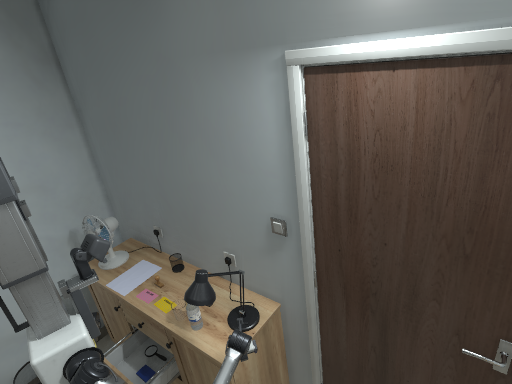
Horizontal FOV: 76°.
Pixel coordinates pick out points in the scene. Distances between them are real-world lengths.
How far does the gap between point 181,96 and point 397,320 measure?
4.556 ft

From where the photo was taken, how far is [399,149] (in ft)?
3.457

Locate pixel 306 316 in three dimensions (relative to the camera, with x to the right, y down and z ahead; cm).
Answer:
(26.2, 64.6, 169.2)

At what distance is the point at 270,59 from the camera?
3.940 ft

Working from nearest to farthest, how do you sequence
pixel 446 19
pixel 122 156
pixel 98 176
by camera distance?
pixel 446 19 → pixel 122 156 → pixel 98 176

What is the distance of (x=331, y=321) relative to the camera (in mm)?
1594

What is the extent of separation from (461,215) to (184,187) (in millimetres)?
1366

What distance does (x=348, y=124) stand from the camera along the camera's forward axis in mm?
1124

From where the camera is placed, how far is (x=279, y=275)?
5.538 ft

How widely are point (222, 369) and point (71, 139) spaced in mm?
1918

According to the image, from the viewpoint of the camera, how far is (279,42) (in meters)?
1.151

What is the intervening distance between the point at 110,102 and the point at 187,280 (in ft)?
3.908

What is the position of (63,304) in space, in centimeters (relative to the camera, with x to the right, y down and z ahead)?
(-71.8, 42.0, 121.7)

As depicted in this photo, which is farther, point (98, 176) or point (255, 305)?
point (98, 176)

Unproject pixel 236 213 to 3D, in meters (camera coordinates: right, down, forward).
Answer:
(-0.101, 0.112, 1.692)

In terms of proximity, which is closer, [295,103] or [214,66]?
[295,103]

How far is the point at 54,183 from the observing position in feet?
7.418

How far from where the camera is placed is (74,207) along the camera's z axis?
7.858 feet

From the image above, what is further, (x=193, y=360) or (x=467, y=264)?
(x=193, y=360)

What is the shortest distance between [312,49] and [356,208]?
0.592 metres

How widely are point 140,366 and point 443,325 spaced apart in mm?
1760

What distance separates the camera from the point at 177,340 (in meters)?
1.751

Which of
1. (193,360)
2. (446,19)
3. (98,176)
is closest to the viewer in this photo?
(446,19)
